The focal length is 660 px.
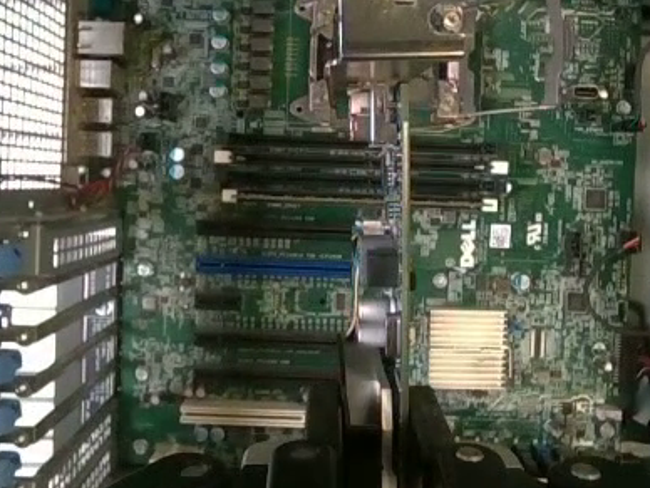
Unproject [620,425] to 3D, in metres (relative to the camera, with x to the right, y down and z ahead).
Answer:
(0.167, 0.102, 0.379)

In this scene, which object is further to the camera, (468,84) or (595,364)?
(595,364)

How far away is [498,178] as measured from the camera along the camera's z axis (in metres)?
0.36

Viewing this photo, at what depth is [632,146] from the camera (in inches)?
14.26

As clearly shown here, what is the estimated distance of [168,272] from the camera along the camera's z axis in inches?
14.52

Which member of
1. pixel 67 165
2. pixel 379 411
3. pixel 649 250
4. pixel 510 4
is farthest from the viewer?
pixel 649 250

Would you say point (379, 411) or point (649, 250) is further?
point (649, 250)

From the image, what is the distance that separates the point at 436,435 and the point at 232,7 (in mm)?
294

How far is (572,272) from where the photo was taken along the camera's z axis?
36.8cm

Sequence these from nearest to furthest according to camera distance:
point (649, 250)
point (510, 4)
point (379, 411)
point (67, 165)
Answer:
point (379, 411) → point (67, 165) → point (510, 4) → point (649, 250)

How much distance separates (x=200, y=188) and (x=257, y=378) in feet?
0.36

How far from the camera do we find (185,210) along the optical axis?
365mm

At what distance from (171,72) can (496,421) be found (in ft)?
0.87

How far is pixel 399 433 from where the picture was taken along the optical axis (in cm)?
13.2

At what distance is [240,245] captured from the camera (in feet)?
1.20

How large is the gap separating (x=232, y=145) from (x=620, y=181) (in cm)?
21.5

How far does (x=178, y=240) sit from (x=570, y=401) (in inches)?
9.32

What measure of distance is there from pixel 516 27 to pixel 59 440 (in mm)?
309

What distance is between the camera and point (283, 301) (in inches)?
14.56

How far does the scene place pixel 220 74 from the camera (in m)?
0.36

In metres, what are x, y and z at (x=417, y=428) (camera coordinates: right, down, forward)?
(0.018, 0.035, 0.127)

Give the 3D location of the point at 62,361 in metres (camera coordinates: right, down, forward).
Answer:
(-0.116, 0.052, 0.295)

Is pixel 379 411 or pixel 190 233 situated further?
pixel 190 233
